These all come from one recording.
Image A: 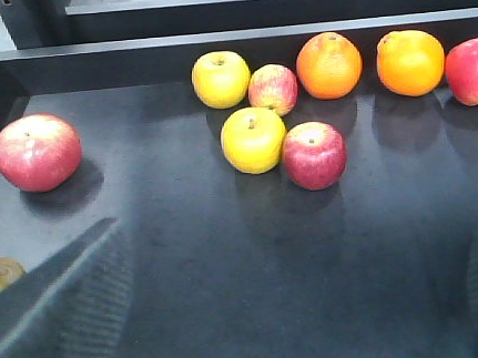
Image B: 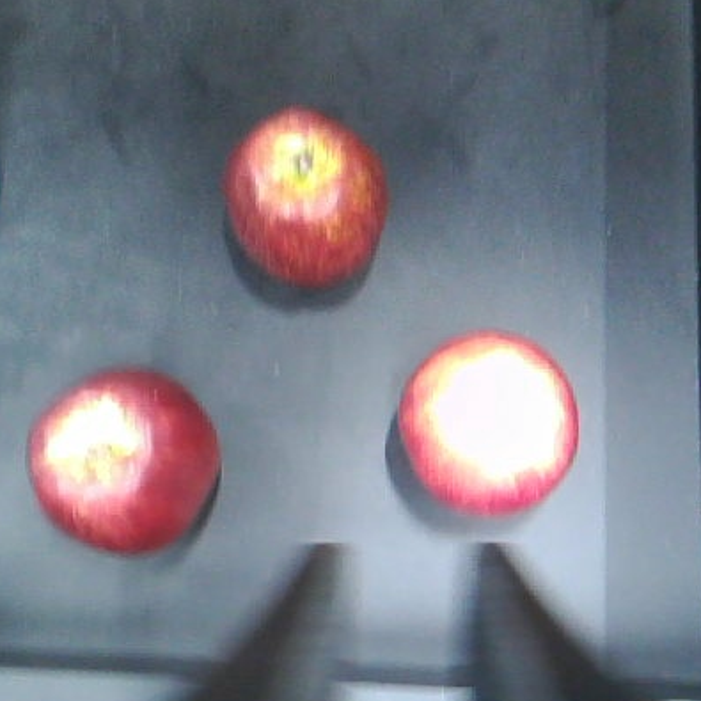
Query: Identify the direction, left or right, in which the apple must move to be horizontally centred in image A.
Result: left
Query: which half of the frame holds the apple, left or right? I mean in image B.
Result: left
